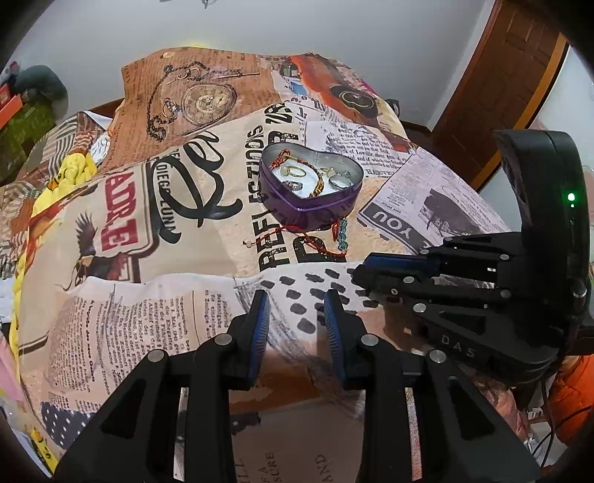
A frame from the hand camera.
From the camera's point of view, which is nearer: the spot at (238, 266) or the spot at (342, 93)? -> the spot at (238, 266)
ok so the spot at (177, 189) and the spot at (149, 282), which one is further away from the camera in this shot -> the spot at (177, 189)
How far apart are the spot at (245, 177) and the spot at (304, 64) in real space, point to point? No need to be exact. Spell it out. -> sixty-four centimetres
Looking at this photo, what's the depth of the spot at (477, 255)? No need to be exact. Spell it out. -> twelve centimetres
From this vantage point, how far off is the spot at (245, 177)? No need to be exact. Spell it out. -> twenty-three centimetres
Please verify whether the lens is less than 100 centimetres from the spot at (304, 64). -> yes
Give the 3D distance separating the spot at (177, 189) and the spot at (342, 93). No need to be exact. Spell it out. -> sixty centimetres
